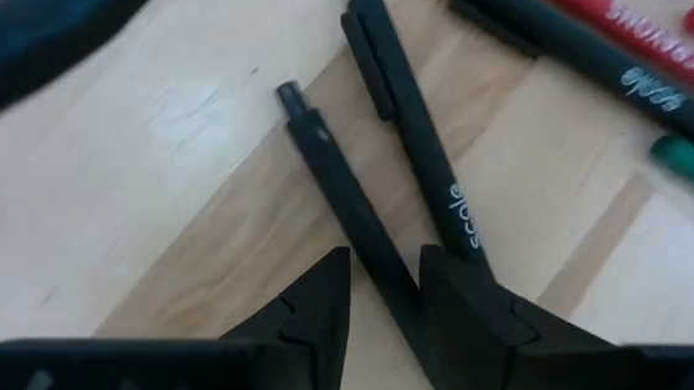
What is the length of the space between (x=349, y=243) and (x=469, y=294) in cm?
4.2

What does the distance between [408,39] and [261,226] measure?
66 millimetres

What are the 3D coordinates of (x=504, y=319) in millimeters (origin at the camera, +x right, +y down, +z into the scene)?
(26, 20, 66)

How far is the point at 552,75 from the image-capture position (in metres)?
0.117

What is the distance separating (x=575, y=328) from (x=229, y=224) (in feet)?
0.271

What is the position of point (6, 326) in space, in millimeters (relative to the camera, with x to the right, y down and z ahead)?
(-87, 34, 104)

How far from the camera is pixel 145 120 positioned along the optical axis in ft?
0.351

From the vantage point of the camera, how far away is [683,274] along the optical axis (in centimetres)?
12.0

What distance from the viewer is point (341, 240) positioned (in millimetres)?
111

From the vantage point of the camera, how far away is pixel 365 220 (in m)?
0.107

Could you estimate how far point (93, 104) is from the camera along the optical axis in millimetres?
106

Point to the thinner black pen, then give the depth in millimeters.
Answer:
(341, 191), 106 millimeters

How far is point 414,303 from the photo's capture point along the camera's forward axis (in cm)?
10.8

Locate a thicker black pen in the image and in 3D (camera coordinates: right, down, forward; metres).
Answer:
(418, 154), at (0.019, -0.011, 0.107)

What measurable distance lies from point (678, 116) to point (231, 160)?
0.126 metres

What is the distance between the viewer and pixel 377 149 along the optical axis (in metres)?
0.112
